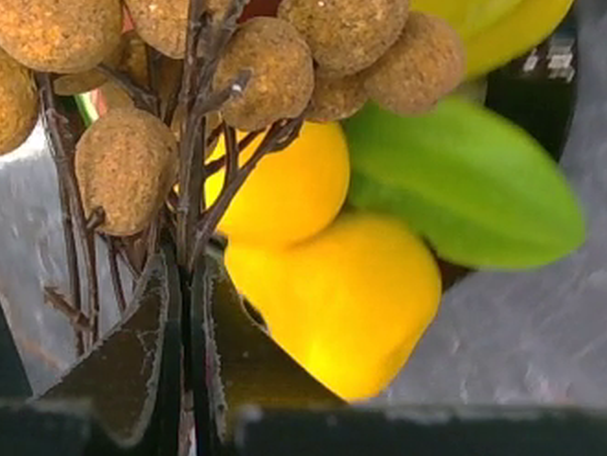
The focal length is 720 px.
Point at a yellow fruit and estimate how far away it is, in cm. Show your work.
Location: (295, 193)
Edge pixels: (259, 244), (339, 129)
Apparent size = sqrt((339 - 259)^2 + (244 - 129)^2) = 140 px
Physical size: about 5.1 cm
Depth = focal length * physical size / apparent size = 720 * 5.1 / 140 = 26.2 cm
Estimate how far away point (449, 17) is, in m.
0.250
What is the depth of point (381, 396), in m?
0.369
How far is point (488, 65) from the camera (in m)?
0.256
